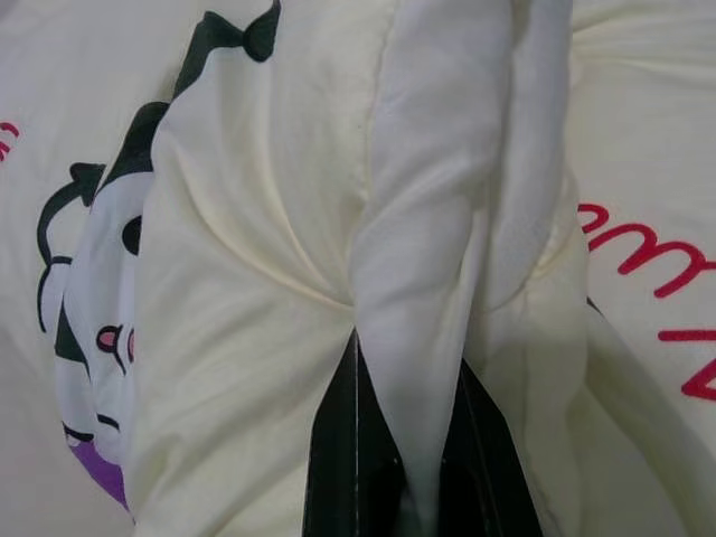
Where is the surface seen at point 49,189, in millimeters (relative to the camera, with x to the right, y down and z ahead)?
(-141, -34, 208)

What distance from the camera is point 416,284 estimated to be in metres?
0.071

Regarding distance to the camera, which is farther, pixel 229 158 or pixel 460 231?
pixel 229 158

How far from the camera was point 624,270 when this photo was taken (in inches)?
5.42

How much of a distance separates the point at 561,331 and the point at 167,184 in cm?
11.2

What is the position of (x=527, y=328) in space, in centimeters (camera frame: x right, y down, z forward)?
(3.8, 1.5, 10.2)

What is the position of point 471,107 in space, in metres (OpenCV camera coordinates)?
(0.021, -0.028, 0.083)

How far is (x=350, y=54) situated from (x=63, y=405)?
0.171 meters

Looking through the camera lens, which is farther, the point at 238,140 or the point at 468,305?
the point at 238,140

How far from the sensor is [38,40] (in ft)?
0.822

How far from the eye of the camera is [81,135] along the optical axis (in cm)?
20.6

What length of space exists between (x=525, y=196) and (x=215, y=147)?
0.267ft

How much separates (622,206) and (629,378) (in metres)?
0.068

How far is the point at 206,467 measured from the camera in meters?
0.104

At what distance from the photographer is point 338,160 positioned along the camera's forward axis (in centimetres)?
9.3

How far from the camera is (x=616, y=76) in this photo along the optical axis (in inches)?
7.62

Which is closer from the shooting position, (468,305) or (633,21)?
(468,305)

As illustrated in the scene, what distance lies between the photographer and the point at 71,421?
173 millimetres

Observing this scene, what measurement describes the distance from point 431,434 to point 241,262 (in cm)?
7.1

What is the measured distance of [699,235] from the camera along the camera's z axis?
0.140 metres

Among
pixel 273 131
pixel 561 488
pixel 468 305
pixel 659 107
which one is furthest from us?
pixel 659 107

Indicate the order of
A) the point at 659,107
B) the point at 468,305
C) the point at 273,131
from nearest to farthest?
1. the point at 468,305
2. the point at 273,131
3. the point at 659,107

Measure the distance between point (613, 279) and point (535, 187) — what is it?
0.055 metres
